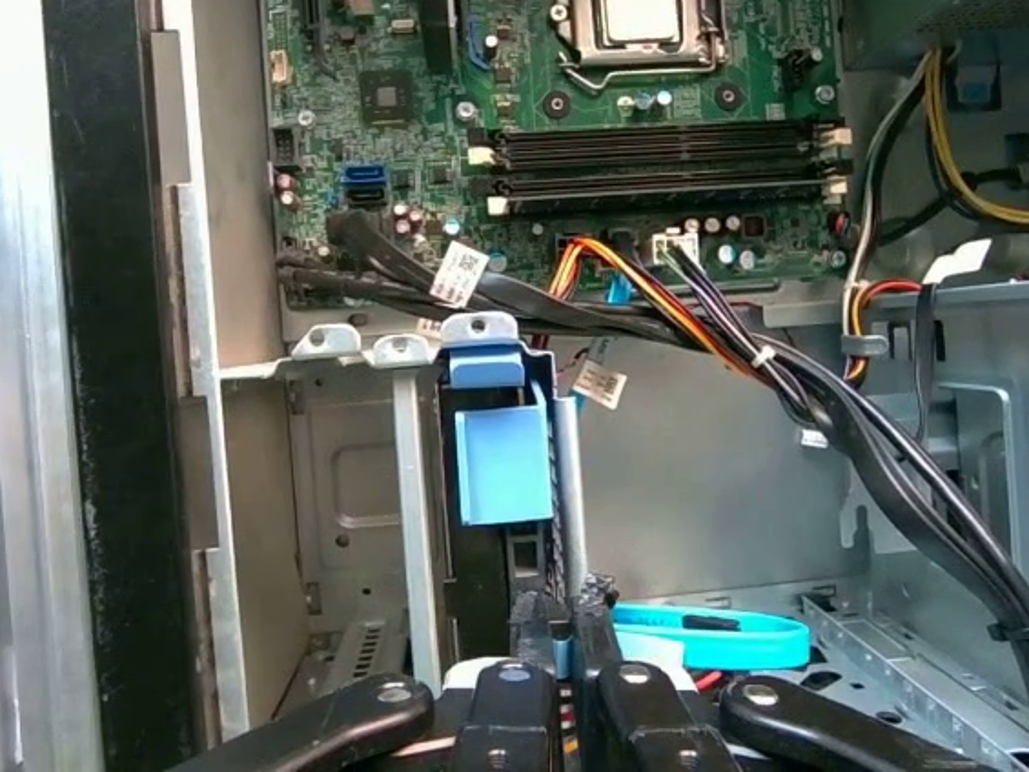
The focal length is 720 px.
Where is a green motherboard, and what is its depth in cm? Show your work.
Location: (366, 106)
Endpoints: (270, 92), (836, 92)
Size in the image = 836 - 270 = 566 px
Actual size ≈ 24.2 cm
Depth = focal length * actual size / size in the image = 720 * 24.2 / 566 = 30.8 cm
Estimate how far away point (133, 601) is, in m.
0.141
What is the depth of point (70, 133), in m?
0.139
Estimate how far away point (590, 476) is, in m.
0.327
